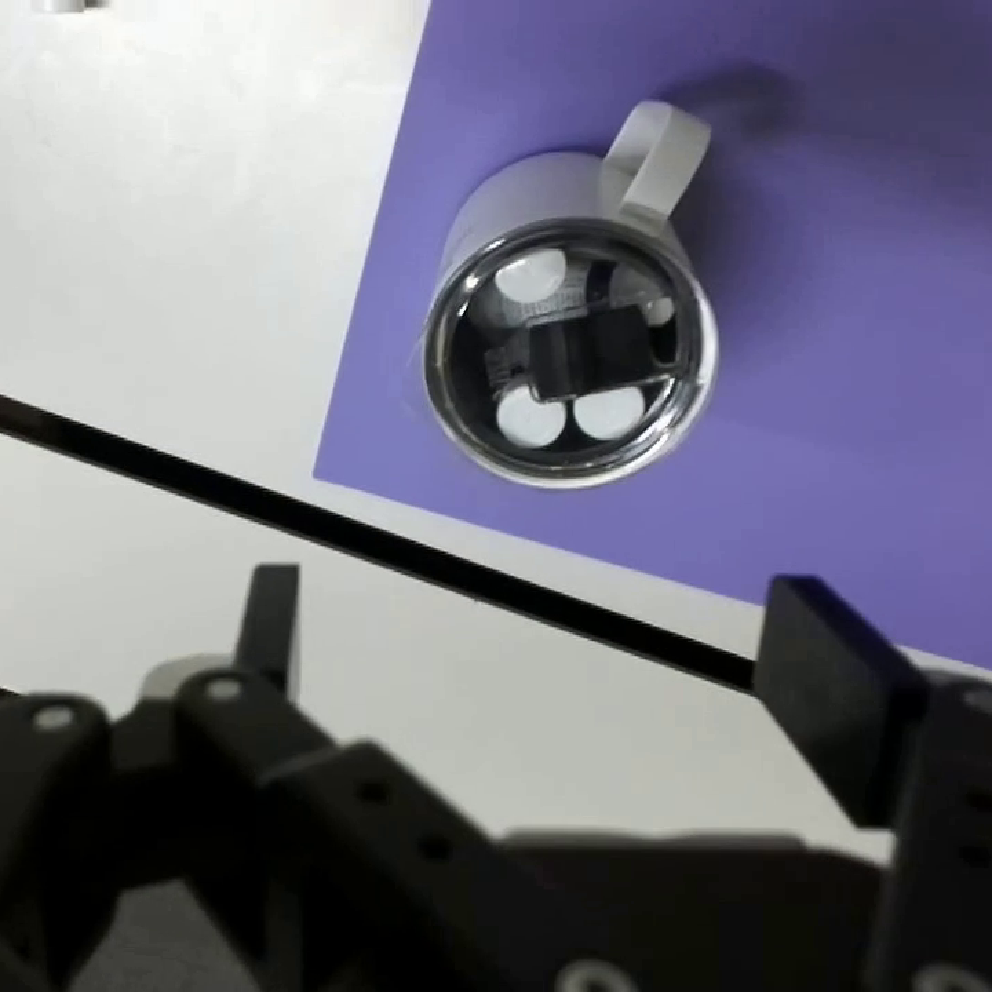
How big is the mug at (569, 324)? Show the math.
Real size ≈ 11.3 cm
Endpoints: (563, 152), (575, 487)
Size in pixels = √((575 − 563)² + (487 − 152)²) = 335 px
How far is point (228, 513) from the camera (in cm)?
46.3
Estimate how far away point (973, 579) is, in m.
0.422
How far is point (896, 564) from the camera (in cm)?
42.3
